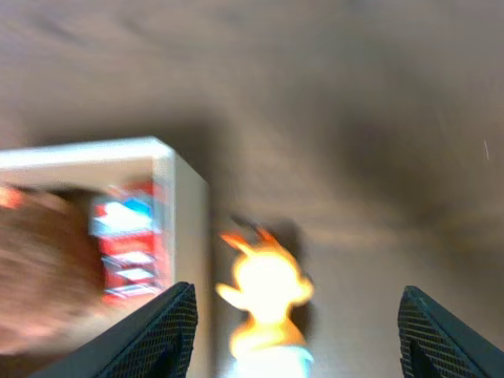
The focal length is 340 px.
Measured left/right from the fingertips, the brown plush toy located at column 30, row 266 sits 0.17 m left.
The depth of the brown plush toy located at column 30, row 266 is 0.22 m.
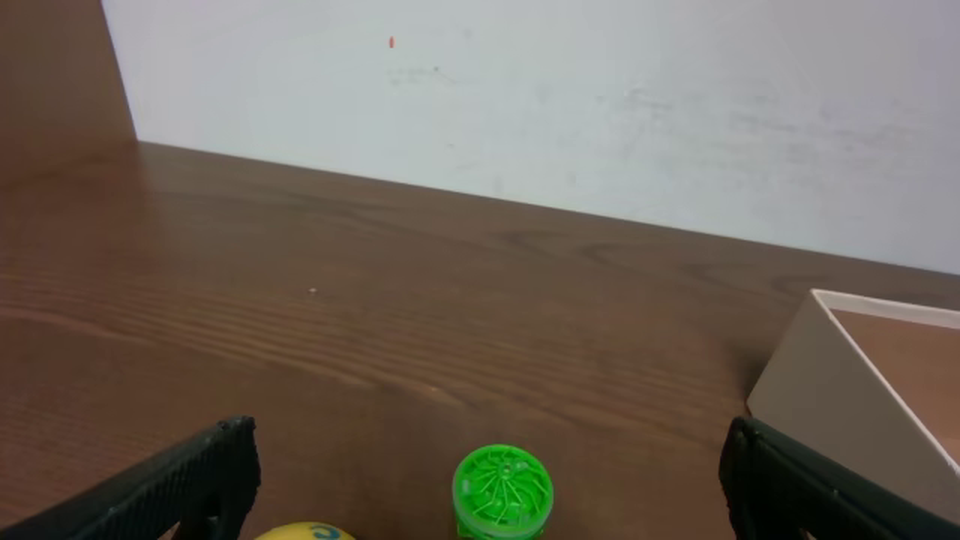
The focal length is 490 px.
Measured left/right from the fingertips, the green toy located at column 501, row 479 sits 0.01 m right.
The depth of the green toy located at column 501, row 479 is 0.25 m.
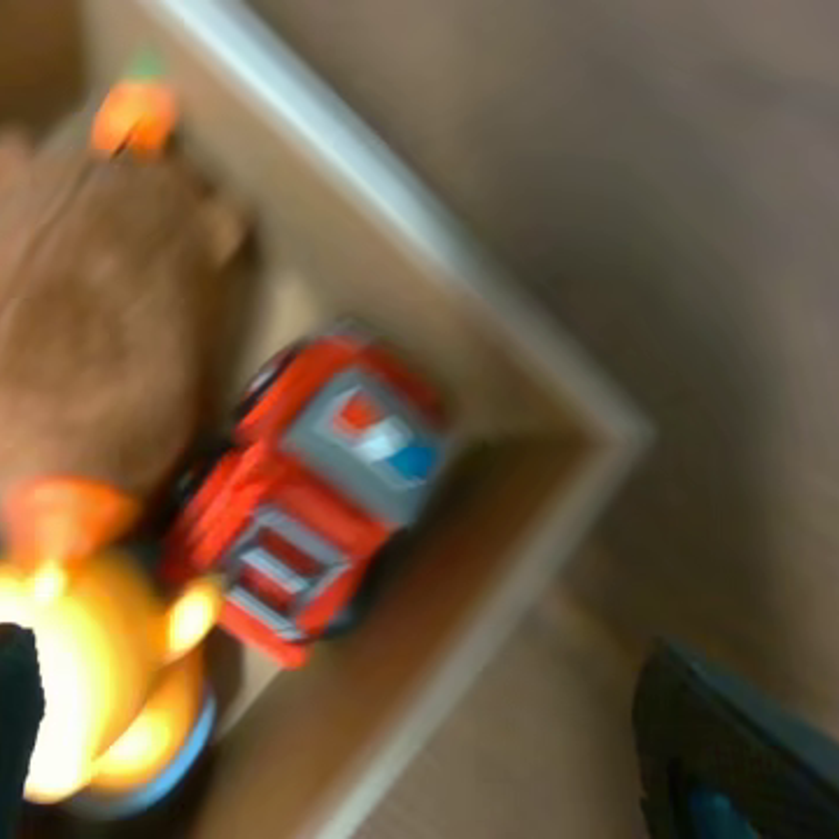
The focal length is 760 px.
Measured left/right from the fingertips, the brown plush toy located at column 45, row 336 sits 0.06 m left.
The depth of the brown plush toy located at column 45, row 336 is 0.17 m.
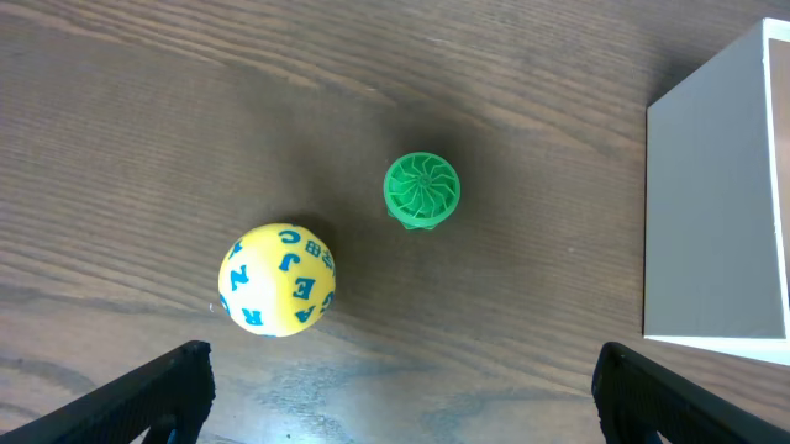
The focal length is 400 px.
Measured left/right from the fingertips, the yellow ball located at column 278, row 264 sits 0.06 m left.
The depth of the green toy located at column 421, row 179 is 0.27 m.
